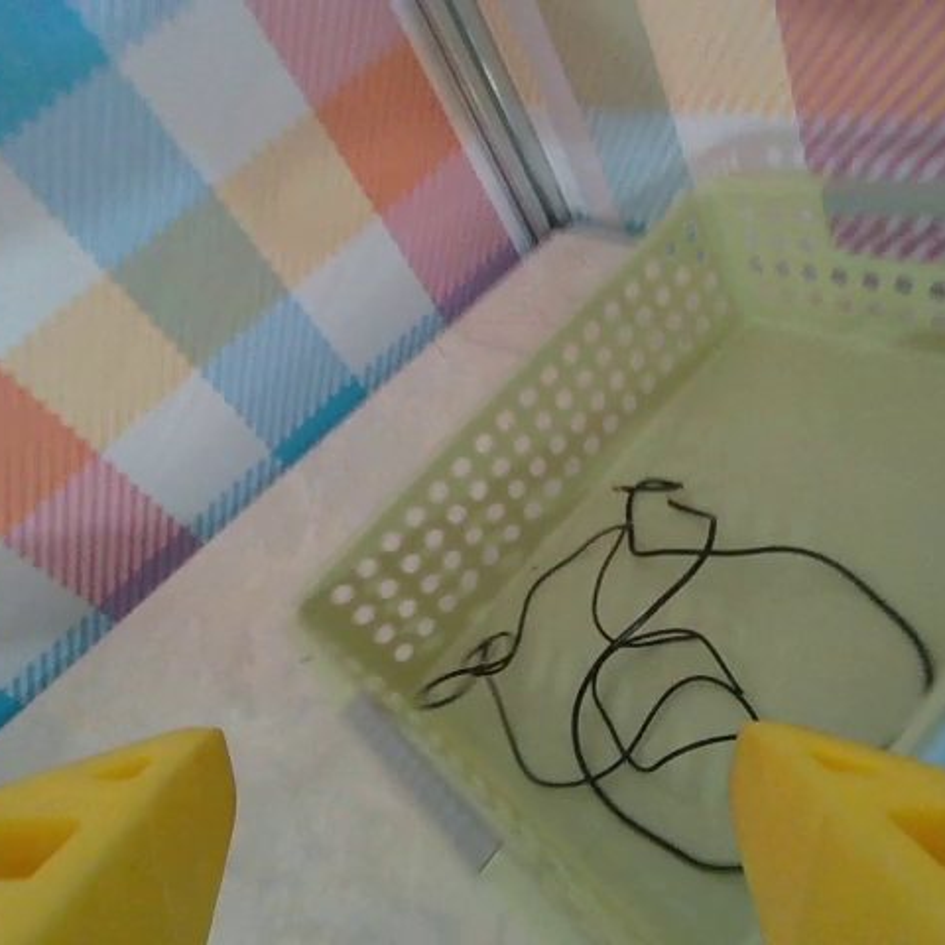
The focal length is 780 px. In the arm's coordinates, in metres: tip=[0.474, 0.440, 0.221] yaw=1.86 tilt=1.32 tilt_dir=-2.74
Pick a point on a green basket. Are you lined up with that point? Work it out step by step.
Green basket: at (495, 532)
Spot straight below the gripper: below the image
Offset right in the image ≈ -0.064 m
Offset up in the image ≈ 0.206 m
Image right, in the arm's axes = (cos(yaw), sin(yaw)) = (cos(1.86), sin(1.86)) = (-0.285, 0.958)
Image up, in the arm's axes = (-sin(yaw), cos(yaw)) = (-0.958, -0.285)
Move = offset right * image right + offset up * image up = -0.064 * (-0.285, 0.958) + 0.206 * (-0.958, -0.285) = (-0.179, -0.120) m
Goal = tip + move = (0.474, 0.440) + (-0.179, -0.120) = (0.295, 0.320) m
Distance to move = sqrt((-0.179)^2 + (-0.120)^2) = 0.216 m
Lined up (within 0.02 m)? 0.216 >= 0.02, so no
